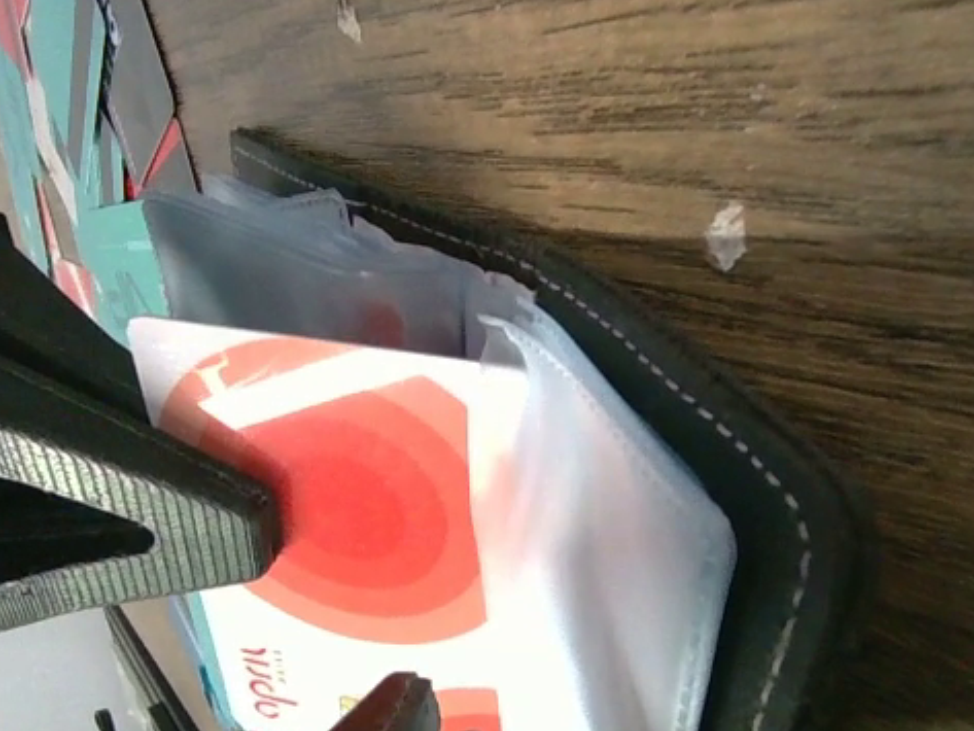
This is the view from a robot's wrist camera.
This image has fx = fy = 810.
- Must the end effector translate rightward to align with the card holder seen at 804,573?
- yes
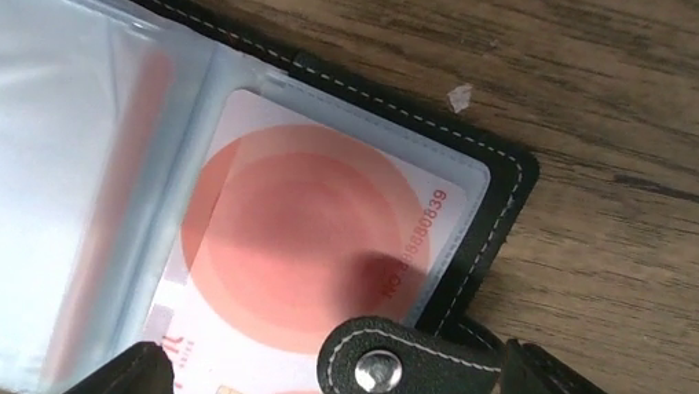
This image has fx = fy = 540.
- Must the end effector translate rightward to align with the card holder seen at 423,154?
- yes
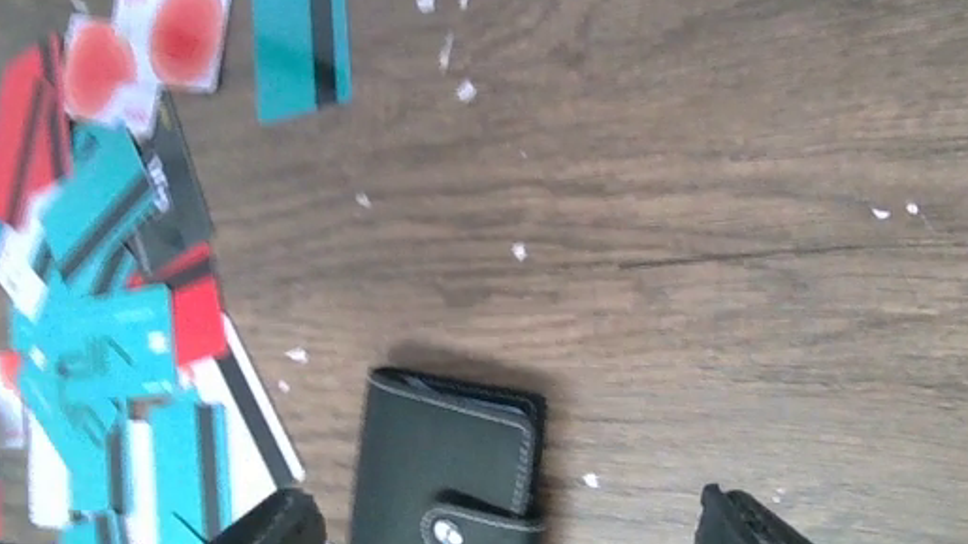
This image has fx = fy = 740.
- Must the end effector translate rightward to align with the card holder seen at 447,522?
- no
